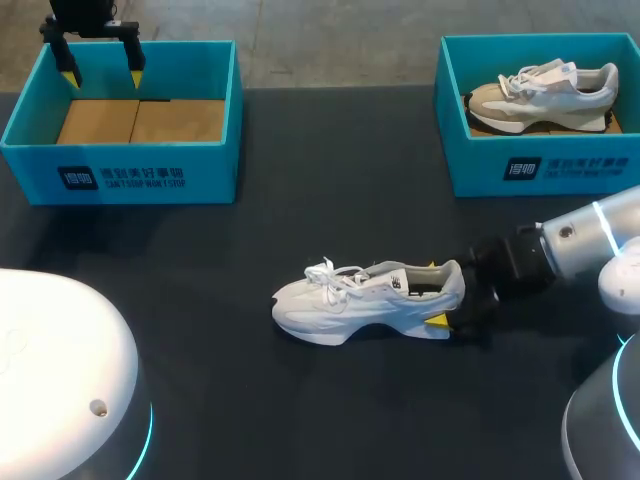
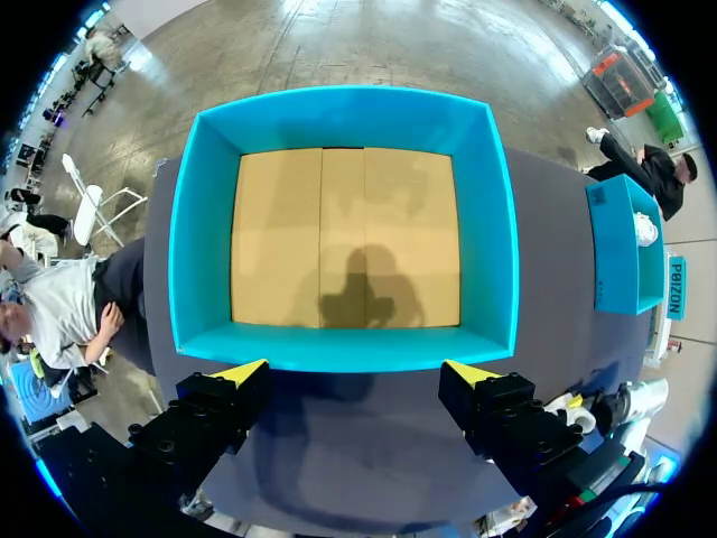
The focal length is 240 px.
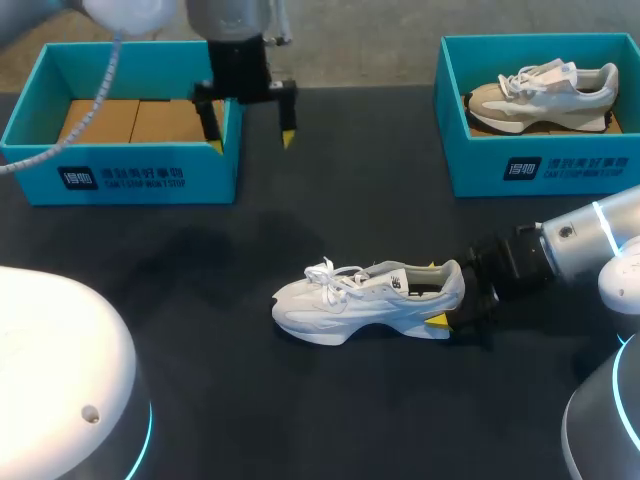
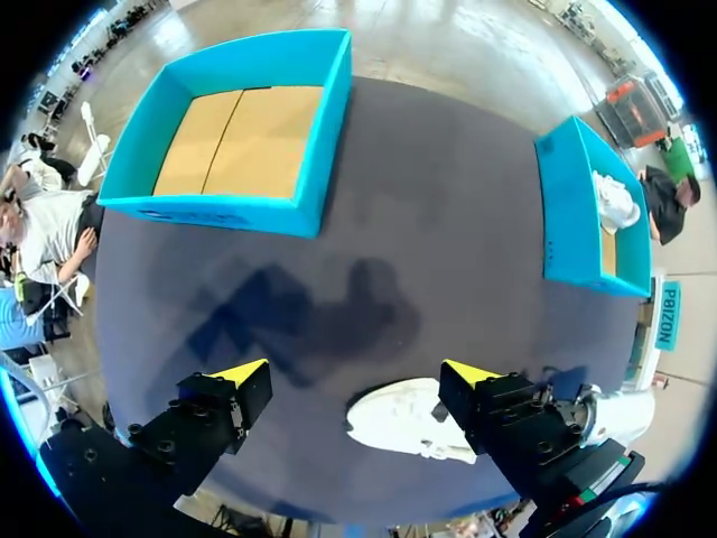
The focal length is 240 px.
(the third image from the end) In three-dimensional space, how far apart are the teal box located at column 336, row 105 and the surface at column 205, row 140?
0.178 metres

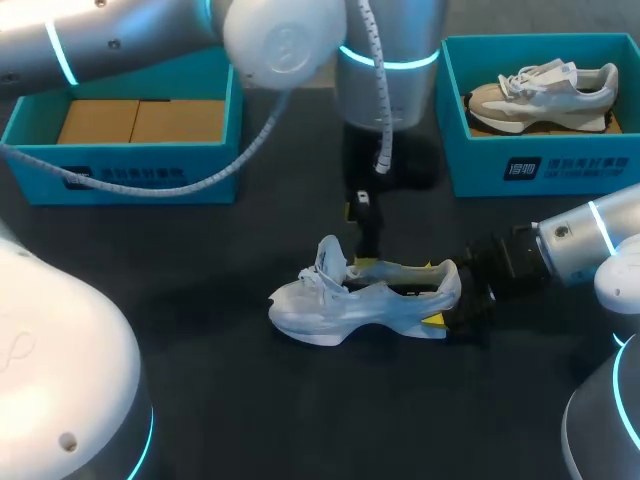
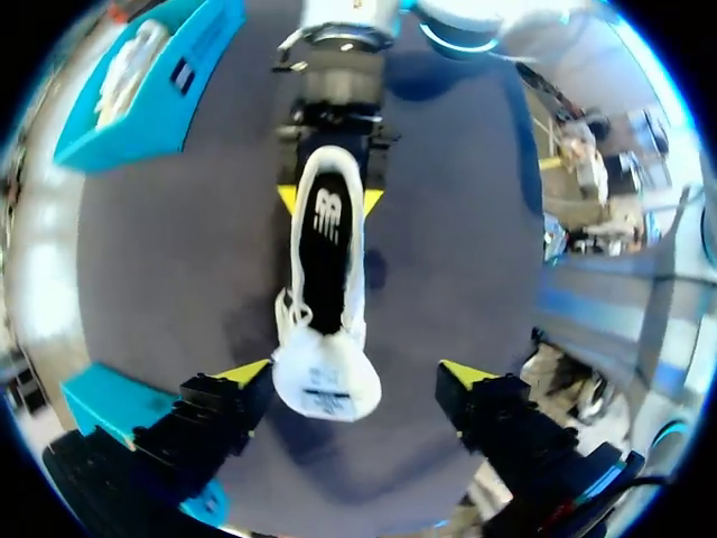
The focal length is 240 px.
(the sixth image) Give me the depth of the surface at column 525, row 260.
0.346 metres

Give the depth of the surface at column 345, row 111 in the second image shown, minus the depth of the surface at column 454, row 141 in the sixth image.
-0.063 metres

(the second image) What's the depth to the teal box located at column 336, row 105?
0.235 metres

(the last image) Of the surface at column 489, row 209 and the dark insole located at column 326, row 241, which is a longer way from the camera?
the surface at column 489, row 209

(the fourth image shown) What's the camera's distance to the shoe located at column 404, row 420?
0.265 metres

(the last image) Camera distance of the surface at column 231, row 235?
0.284 metres

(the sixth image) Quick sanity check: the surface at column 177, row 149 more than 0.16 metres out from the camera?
yep

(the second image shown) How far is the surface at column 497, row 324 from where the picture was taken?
0.231 metres

